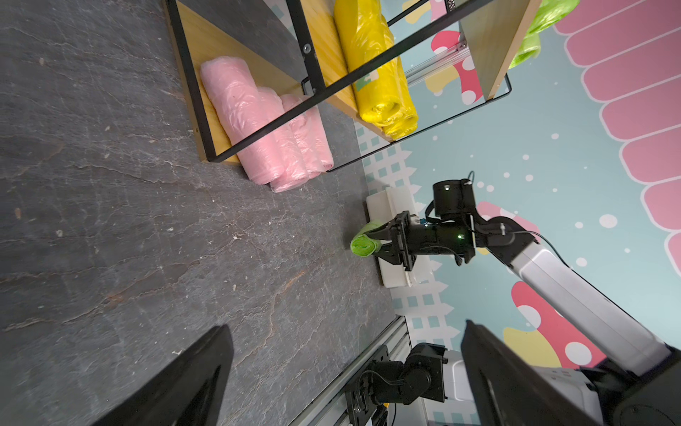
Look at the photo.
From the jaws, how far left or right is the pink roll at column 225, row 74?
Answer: 14.0 cm to the left.
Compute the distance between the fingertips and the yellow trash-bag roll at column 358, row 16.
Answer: 28.9 cm.
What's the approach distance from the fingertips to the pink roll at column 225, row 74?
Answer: 25.6 cm.
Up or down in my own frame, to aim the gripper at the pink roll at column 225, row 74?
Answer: Up.
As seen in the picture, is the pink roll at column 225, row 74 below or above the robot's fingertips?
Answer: Above.
